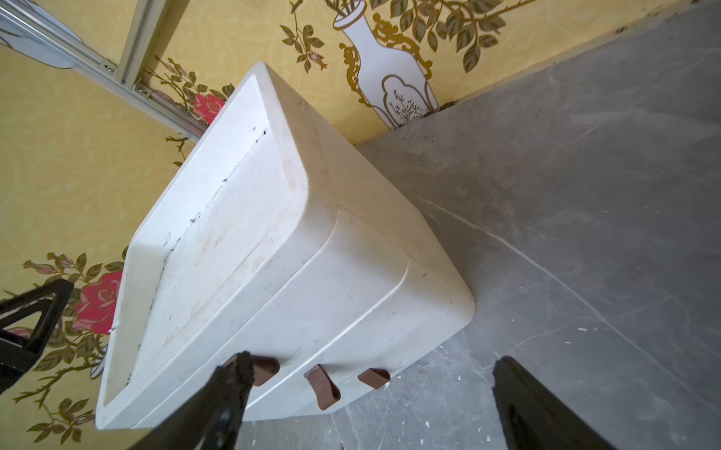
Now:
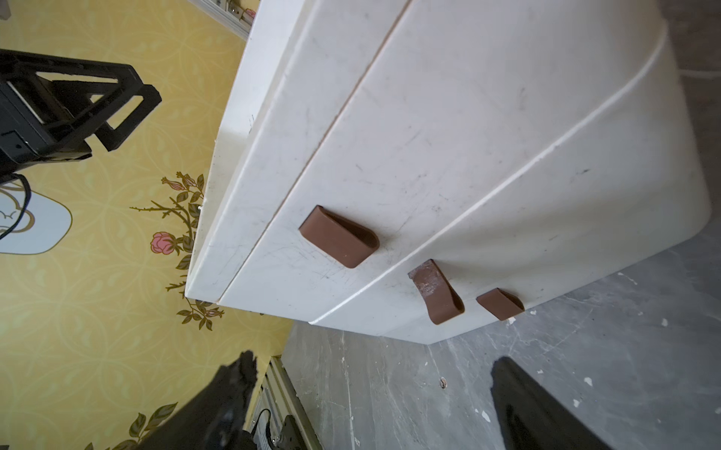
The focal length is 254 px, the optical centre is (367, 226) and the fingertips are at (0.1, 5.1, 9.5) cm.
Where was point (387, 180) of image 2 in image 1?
[282, 335]
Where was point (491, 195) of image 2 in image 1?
[347, 330]
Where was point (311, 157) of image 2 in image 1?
[232, 335]
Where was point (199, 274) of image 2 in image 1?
[124, 410]
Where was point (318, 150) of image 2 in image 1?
[237, 331]
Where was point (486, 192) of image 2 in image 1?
[343, 329]
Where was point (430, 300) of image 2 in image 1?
[318, 393]
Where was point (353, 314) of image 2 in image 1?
[264, 407]
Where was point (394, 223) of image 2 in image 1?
[290, 351]
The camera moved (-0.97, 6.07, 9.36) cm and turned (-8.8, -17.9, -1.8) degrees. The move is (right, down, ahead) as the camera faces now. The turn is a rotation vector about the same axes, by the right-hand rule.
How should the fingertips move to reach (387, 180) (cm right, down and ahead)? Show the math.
In image 1: (282, 335)
Lens distortion: small, but non-square pixels can throw off triangulation
Depth by eye ~ 10.6 cm
Right of the camera = (x - centre x) * depth / focal length = (387 - 367) * 10.6 / 254 = 0.8 cm
Down from the camera = (y - centre y) * depth / focal length = (180 - 226) * 10.6 / 254 = -1.9 cm
Offset = (right, down, depth) - fingertips = (0.8, -1.9, 10.6) - (0.1, 5.1, 9.5) = (0.7, -7.0, 1.1) cm
If I closed now, would that point be between the fingertips? no
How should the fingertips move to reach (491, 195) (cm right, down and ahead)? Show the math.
In image 1: (347, 330)
Lens distortion: small, but non-square pixels can throw off triangulation
Depth by eye ~ 11.5 cm
Right of the camera = (x - centre x) * depth / focal length = (491 - 367) * 11.5 / 254 = 5.6 cm
Down from the camera = (y - centre y) * depth / focal length = (195 - 226) * 11.5 / 254 = -1.4 cm
Offset = (right, down, depth) - fingertips = (5.6, -1.4, 11.5) - (0.1, 5.1, 9.5) = (5.5, -6.5, 2.0) cm
If I closed now, would that point be between the fingertips? no
